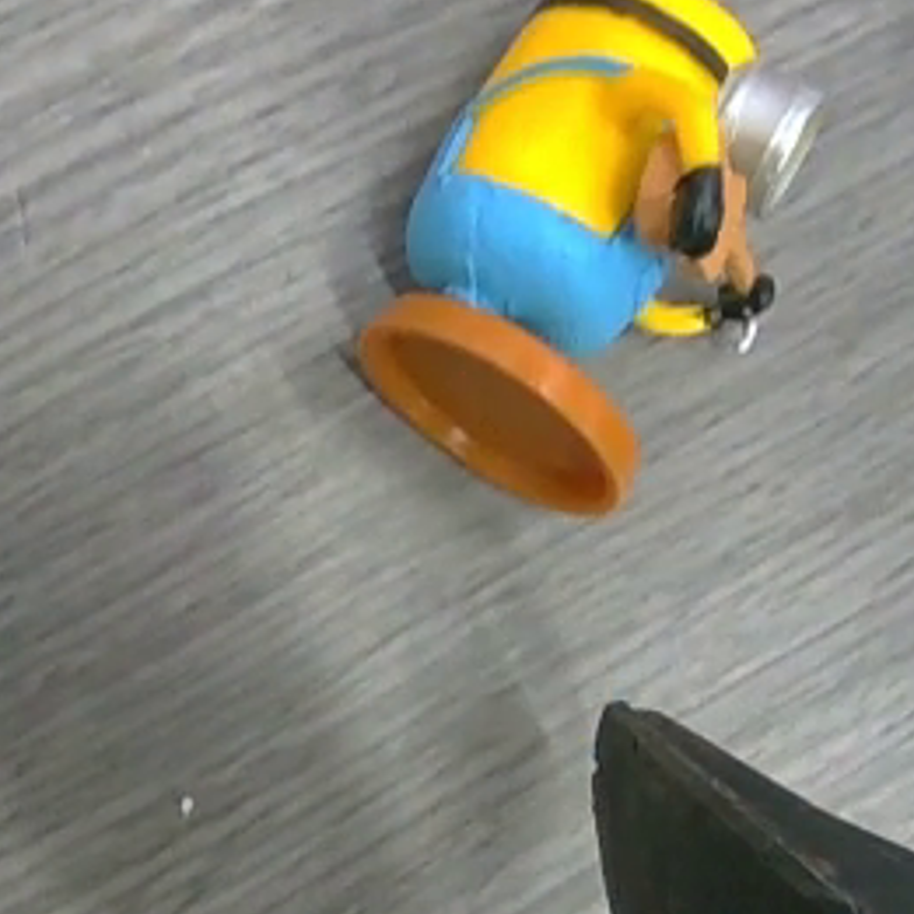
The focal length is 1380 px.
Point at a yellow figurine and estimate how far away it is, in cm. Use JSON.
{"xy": [614, 162], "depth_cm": 13.7}
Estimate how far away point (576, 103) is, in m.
0.139
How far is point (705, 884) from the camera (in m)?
0.112
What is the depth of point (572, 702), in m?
0.165
